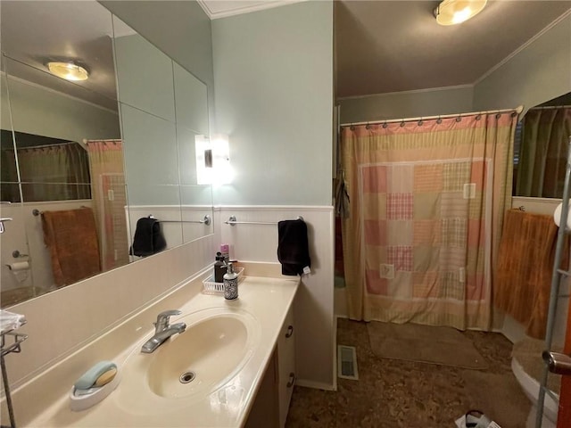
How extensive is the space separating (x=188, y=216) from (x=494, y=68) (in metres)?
3.06

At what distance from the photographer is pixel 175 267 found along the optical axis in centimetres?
116

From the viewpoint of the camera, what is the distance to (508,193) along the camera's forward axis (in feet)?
6.27

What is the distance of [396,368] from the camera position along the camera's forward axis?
1.71 metres

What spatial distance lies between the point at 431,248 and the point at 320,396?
1.56 meters

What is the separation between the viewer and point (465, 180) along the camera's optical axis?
2.00 metres

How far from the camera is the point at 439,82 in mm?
2541

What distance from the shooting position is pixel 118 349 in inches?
32.7

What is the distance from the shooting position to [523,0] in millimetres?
1431

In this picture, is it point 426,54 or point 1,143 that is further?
point 426,54

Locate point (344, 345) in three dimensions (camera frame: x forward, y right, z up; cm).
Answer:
(196, 51, -113)

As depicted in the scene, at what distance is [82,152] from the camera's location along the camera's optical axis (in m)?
0.76

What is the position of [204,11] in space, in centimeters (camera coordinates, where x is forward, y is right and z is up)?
(138, -49, 122)

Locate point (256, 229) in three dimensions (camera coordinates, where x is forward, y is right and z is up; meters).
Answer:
(1.50, -0.19, -0.10)

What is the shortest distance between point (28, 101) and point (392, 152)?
2.26 meters

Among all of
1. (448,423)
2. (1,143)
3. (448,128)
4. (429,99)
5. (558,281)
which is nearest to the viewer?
(1,143)

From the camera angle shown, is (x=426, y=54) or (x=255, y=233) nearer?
(x=255, y=233)

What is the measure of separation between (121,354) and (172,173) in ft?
2.66

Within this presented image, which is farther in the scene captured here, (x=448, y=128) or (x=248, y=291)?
(x=448, y=128)

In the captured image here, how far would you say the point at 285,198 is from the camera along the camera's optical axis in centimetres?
144

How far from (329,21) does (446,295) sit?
240cm

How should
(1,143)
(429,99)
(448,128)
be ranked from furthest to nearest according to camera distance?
(429,99)
(448,128)
(1,143)

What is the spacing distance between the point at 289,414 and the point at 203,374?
789mm
